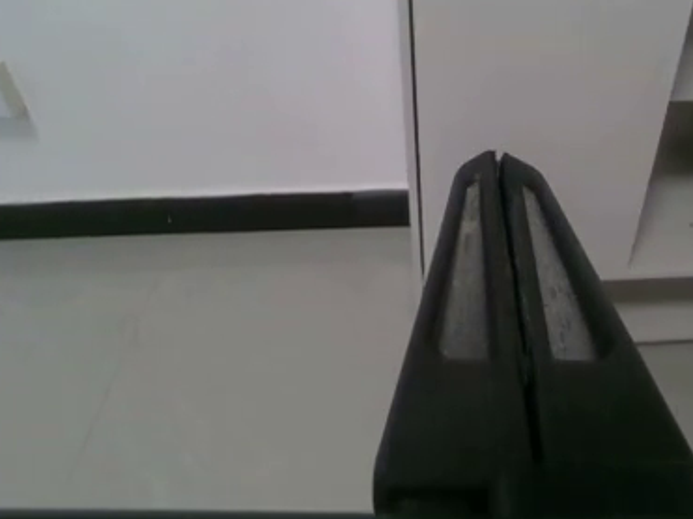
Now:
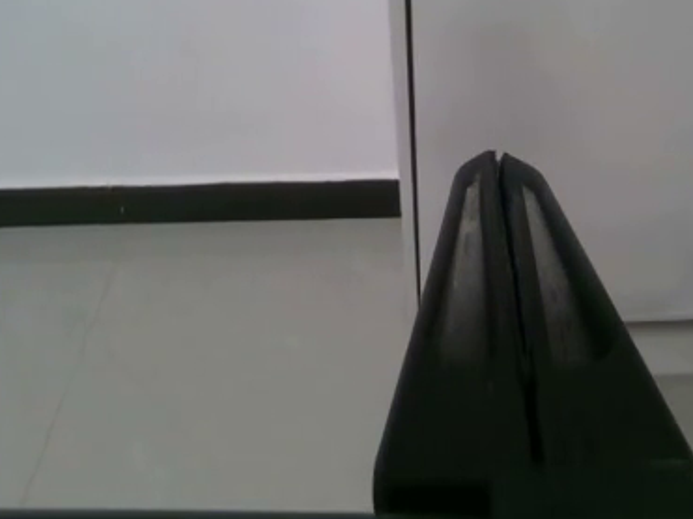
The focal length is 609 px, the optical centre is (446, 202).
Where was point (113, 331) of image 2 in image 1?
[162, 316]
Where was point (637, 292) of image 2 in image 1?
[599, 246]
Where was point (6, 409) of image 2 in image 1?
[73, 378]
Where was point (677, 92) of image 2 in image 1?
[604, 65]
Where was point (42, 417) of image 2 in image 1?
[103, 383]
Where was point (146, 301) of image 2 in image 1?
[191, 292]
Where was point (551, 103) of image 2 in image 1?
[516, 75]
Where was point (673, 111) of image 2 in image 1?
[604, 81]
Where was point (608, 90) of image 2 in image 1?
[555, 64]
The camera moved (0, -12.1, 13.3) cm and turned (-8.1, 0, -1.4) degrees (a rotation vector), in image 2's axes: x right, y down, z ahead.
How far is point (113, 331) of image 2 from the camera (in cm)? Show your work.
Match in image 1: (162, 316)
Lens distortion: small
Corrected for the turn = (162, 316) rotated by (8.1, 0, 1.4) degrees = (165, 222)
Disparity in y = 222 − 331 = -109 px
Pixels from centre = 222 − 202 = 20 px
Depth = (focal length × move down − pixels from centre × move ahead) / disparity = (609 × (-12.1) − 20 × 13.3) / (-109) = (-7368.9 − 266) / (-109) = -7634.9 / (-109) = 70.0 cm
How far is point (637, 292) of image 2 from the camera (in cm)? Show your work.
Match in image 1: (599, 246)
Lens distortion: small
Corrected for the turn = (599, 246) rotated by (8.1, 0, 1.4) degrees = (599, 163)
Disparity in y = 163 − 292 = -129 px
Pixels from centre = 163 − 202 = -39 px
Depth = (focal length × move down − pixels from centre × move ahead) / disparity = (609 × (-12.1) − (-39) × 13.3) / (-129) = (-7368.9 − (-518.7)) / (-129) = -6850.2 / (-129) = 53.1 cm
